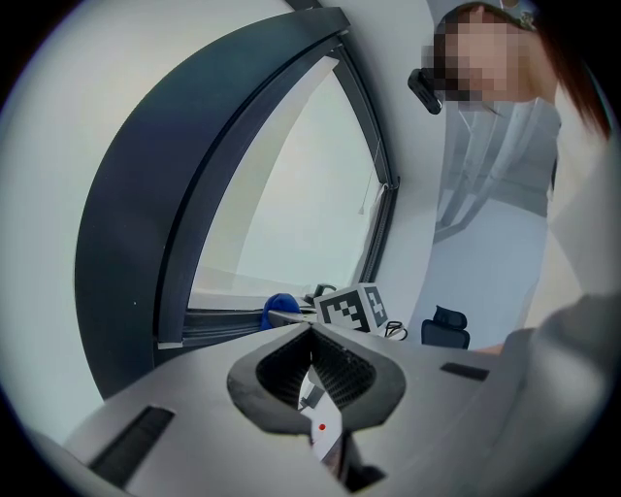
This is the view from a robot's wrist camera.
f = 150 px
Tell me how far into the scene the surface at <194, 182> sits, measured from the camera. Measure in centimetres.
11.7 cm.
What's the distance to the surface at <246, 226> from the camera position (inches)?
10.4 in.
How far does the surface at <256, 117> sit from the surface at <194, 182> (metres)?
0.116 m.
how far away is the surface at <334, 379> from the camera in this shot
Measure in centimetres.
7.5 cm.
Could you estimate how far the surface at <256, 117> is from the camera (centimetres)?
14.4 cm.
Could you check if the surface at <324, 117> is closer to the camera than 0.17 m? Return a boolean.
False
